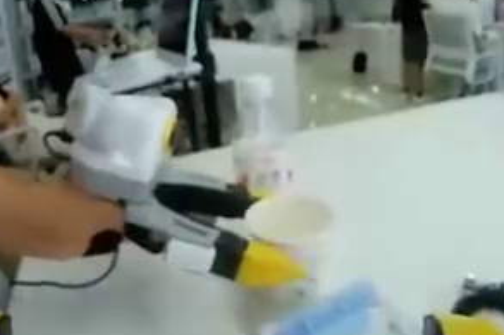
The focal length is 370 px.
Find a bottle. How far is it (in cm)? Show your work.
Pixel: (262, 158)
Edge pixels: (237, 138), (281, 132)
Size in pixels = sqrt((281 - 237)**2 + (138 - 132)**2) = 44 px
Actual size ~ 4.3 cm
Distance from the camera = focal length * actual size / size in pixels = 370 * 4.3 / 44 = 36.2 cm
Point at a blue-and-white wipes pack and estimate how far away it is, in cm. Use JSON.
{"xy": [350, 323], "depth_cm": 24.8}
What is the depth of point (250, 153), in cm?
34.2
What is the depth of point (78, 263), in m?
0.39
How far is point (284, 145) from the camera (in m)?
0.35
